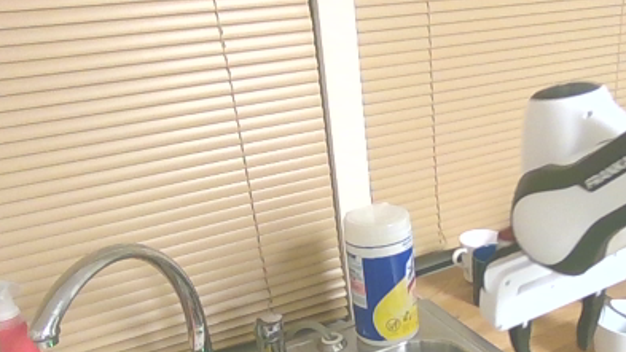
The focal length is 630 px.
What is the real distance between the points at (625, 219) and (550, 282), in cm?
23.7
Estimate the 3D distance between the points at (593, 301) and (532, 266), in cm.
12.7
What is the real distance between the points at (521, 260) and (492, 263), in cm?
3.3
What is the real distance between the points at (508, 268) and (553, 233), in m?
0.15
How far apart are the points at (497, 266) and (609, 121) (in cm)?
19.2
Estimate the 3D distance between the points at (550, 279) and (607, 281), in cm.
8.6
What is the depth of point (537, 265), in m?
0.70
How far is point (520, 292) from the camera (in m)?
0.70
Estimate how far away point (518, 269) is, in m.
0.69
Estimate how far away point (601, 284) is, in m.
0.75
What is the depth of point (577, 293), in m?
0.74
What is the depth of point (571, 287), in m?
0.73
